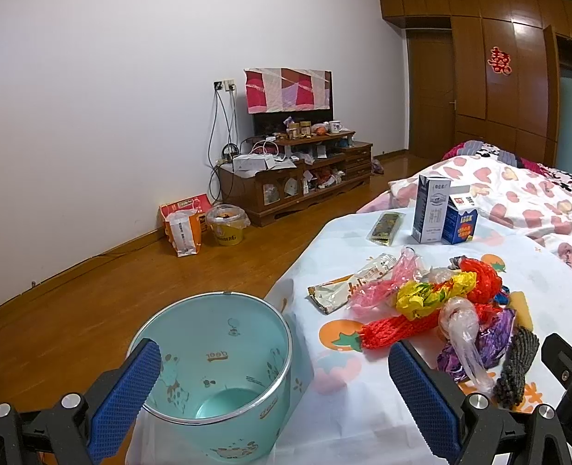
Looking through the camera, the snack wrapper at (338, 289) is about 0.38 metres away.
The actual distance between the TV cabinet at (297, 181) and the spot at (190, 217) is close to 0.87 metres.
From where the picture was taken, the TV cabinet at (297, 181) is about 2.17 metres away.
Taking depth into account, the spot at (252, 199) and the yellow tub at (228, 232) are 0.33 metres apart.
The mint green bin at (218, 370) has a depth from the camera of 0.47 metres.
